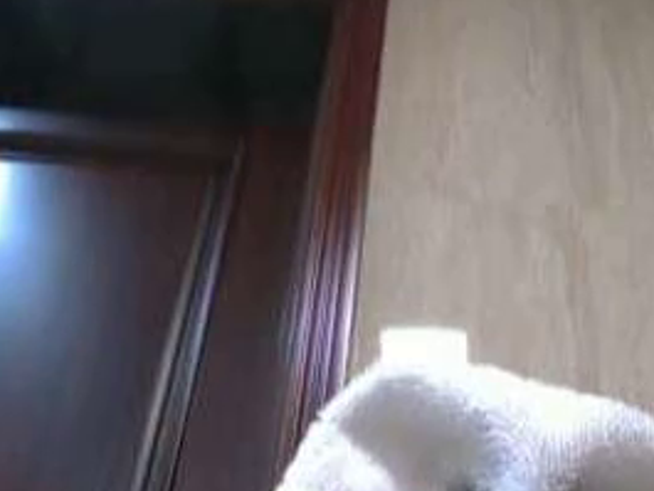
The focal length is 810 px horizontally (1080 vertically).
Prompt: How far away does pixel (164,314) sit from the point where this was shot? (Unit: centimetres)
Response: 100.5

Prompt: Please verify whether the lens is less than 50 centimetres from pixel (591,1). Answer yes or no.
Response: no

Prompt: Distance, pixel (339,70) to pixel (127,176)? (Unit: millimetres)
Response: 314

